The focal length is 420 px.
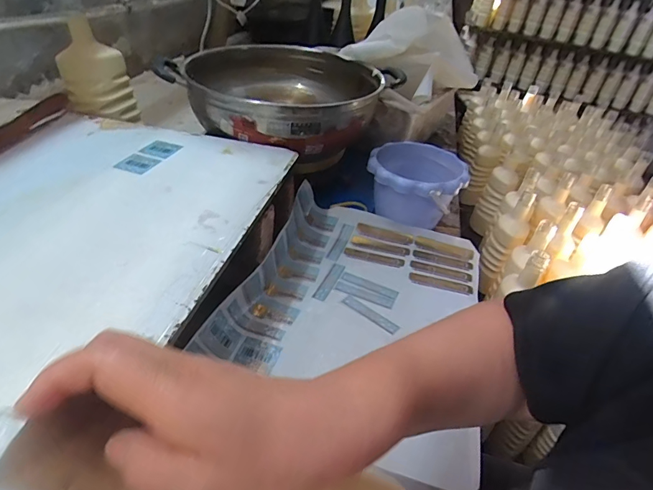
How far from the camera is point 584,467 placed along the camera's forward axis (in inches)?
10.04

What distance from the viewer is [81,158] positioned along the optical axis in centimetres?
55.8

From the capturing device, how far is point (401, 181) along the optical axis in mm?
622

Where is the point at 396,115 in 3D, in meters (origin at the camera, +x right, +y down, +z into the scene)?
(0.137, -0.253, 0.825)

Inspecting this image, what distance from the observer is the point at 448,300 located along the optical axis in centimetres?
59.6

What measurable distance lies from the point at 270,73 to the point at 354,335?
2.021 ft

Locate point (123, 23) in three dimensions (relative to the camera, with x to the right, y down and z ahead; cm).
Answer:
(-53.1, -57.8, 110.5)

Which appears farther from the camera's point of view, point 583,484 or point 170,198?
point 170,198

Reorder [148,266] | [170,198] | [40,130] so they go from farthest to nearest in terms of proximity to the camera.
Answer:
[40,130] → [170,198] → [148,266]

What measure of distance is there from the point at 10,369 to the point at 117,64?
21.21 inches

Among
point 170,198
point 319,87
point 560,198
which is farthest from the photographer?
point 560,198

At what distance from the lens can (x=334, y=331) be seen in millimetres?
528

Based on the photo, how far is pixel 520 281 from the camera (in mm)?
708

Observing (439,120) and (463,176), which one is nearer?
(463,176)

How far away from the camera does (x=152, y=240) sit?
443mm

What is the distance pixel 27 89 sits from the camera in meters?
0.888

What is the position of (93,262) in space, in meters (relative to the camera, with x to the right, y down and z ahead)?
(-0.229, 0.017, 0.416)

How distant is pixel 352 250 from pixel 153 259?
0.324m

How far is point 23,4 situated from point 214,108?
0.544m

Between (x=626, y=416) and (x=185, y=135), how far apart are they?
600mm

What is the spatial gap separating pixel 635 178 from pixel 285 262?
42.73 inches

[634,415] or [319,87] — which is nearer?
[634,415]

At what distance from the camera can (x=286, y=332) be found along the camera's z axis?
1.700ft
